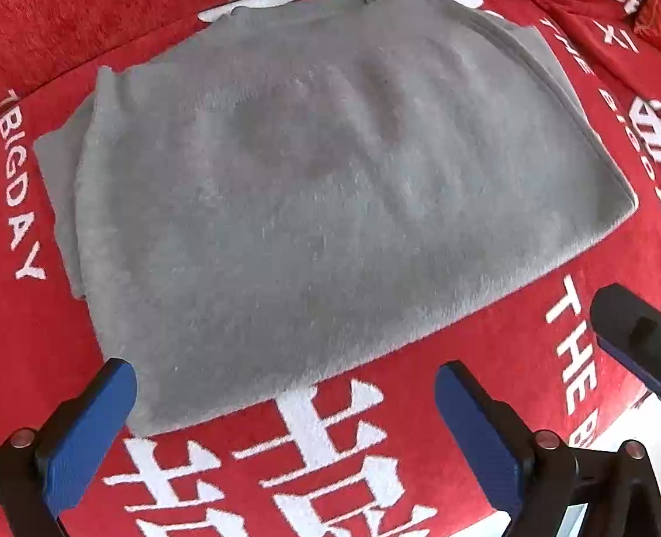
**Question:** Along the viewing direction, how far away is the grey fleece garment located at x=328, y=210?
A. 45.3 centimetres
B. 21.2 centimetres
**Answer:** B

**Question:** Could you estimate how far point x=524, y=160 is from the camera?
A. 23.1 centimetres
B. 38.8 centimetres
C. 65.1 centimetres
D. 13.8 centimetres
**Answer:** A

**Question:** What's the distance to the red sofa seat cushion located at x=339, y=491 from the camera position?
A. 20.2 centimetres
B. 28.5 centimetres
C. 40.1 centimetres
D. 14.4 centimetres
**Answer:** A

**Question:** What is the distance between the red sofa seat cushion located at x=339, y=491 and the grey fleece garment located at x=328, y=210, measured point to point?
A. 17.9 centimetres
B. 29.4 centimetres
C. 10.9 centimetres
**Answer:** A

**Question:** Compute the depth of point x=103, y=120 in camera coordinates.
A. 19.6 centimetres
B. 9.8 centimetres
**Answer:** A

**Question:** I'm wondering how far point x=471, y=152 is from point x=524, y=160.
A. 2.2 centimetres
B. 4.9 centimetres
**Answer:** B

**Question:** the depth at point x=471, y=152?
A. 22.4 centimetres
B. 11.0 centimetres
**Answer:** A

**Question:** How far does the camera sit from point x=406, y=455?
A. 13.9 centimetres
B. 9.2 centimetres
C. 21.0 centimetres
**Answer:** C

